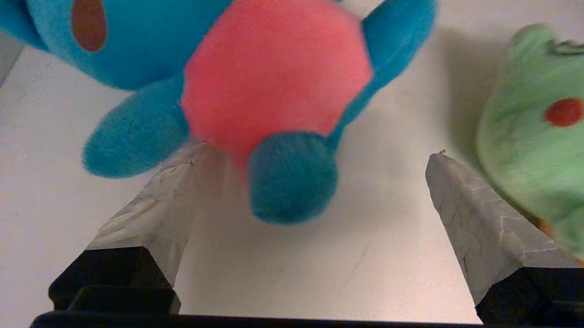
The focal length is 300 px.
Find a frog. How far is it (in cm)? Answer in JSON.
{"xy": [530, 132], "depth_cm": 16.0}
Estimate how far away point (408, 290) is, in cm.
16.5
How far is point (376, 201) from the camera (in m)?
0.176
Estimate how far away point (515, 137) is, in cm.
16.6
